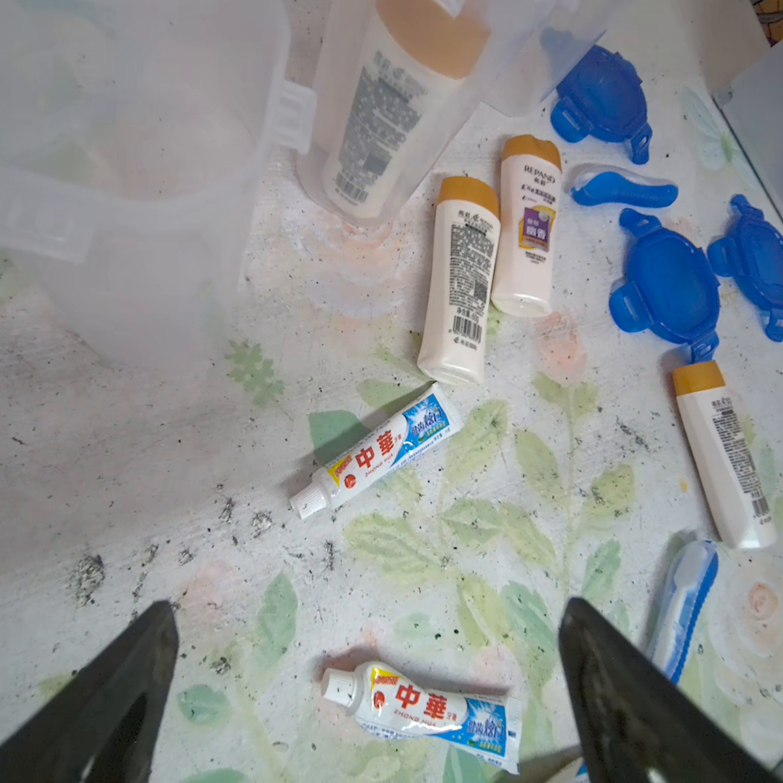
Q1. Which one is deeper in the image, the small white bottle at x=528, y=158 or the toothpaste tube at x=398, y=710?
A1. small white bottle

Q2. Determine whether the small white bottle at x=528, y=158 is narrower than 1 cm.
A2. no

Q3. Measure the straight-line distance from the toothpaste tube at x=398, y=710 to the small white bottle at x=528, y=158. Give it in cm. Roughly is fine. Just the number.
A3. 31

